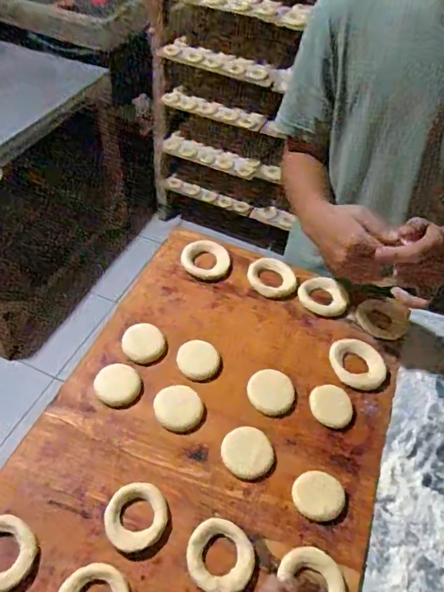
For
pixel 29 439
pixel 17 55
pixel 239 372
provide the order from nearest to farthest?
pixel 29 439 < pixel 239 372 < pixel 17 55

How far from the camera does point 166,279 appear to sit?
766 mm

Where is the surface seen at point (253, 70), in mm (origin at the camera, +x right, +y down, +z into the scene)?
(114, -804, 1655)

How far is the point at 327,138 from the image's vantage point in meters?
0.761

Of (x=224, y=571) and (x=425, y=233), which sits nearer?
(x=224, y=571)

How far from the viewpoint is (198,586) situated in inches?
19.15

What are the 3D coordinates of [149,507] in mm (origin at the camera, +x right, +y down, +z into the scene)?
(-82, 242, 529)

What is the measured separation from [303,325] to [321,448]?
0.197 meters

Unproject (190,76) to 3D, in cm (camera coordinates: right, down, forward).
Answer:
(-12.1, -84.8, 179.3)

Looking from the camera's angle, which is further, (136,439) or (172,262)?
(172,262)

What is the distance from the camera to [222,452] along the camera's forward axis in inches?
22.94

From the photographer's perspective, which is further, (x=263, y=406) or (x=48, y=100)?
(x=48, y=100)

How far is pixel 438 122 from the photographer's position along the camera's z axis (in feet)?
2.218

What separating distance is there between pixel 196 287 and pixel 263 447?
289 mm

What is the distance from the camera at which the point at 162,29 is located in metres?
1.735

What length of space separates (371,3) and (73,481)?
0.735 m

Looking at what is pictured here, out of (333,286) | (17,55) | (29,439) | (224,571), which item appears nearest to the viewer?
(224,571)

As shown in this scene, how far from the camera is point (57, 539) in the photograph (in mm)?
516

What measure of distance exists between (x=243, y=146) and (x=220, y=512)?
1563 mm

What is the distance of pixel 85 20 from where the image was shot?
5.927ft

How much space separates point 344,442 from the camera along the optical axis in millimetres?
604

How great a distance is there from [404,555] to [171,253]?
54.4cm

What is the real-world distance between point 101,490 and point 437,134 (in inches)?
26.42
